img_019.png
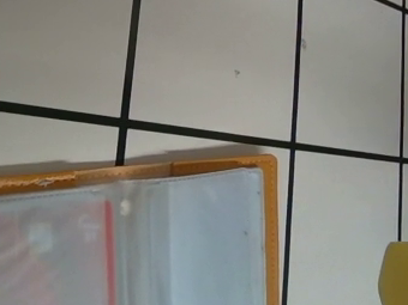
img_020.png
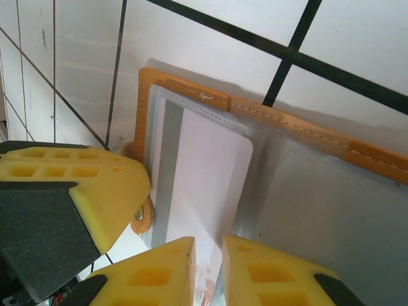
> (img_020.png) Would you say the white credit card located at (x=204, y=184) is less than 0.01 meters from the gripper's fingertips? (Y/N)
N
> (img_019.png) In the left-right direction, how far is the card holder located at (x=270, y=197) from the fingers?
right 0.045 meters
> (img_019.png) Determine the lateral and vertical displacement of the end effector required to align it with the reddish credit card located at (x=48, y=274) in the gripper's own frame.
left 0.045 meters, down 0.059 meters
